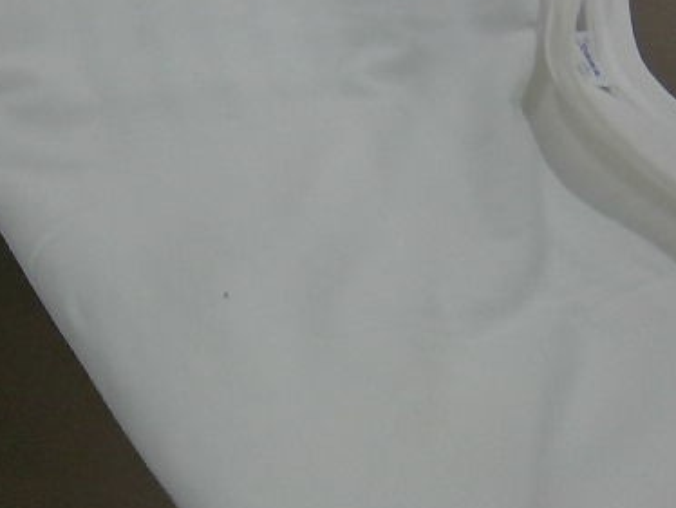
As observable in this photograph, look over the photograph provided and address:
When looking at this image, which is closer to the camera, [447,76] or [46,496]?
[46,496]

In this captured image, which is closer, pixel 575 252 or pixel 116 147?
pixel 116 147

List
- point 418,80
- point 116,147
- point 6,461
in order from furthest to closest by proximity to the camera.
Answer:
point 418,80
point 116,147
point 6,461

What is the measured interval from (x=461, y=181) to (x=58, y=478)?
221 mm

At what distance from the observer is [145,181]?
0.330 meters

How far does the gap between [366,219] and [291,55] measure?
0.077 meters

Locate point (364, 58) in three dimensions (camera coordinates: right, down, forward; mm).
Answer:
(12, -86, 378)

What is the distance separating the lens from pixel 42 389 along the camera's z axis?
31.5 cm

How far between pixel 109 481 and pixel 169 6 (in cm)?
19.0

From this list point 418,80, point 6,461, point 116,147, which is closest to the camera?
point 6,461

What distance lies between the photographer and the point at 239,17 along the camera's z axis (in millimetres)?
356

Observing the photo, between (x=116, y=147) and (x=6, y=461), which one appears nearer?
(x=6, y=461)

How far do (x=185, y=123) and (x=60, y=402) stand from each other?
0.119 m

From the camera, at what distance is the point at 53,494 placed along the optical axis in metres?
0.312

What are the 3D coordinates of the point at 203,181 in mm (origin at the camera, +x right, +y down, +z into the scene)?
(-54, -29, 340)

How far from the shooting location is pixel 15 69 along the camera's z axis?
1.051ft

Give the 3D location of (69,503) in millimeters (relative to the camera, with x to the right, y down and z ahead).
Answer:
(-102, 95, 314)

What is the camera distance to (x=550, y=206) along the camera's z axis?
415 millimetres

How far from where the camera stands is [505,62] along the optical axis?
1.346 ft

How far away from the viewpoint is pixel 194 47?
34.5cm

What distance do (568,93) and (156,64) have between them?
203 millimetres

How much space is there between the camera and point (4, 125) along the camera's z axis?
0.318 metres
